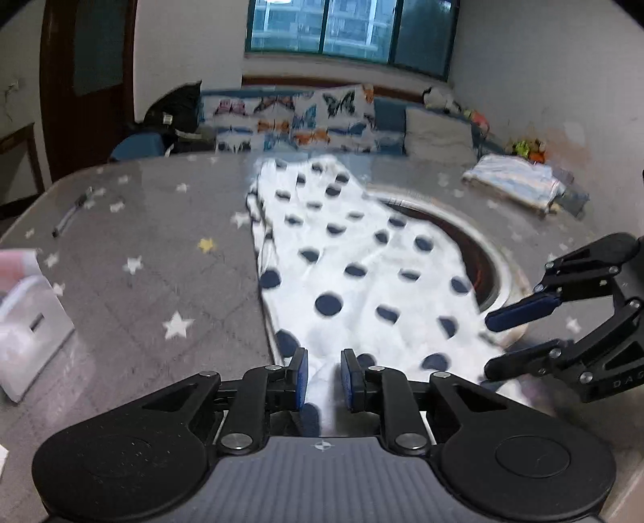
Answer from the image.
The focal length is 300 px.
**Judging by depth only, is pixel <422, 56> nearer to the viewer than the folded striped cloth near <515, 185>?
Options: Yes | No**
No

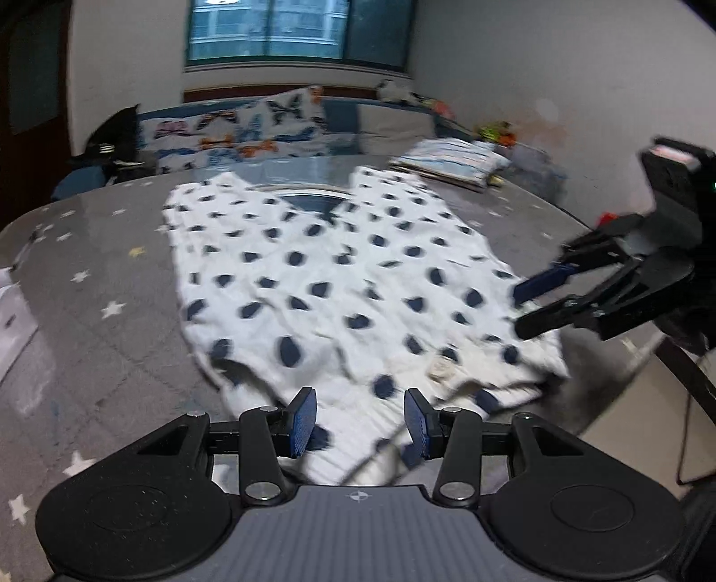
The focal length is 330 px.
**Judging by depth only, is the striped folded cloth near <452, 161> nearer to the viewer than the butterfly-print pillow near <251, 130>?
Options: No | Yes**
Yes

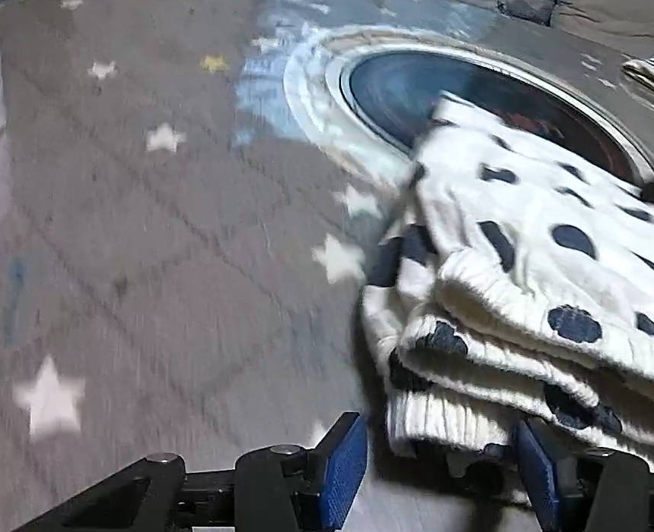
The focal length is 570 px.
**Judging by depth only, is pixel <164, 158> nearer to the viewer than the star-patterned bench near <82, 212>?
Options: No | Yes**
No

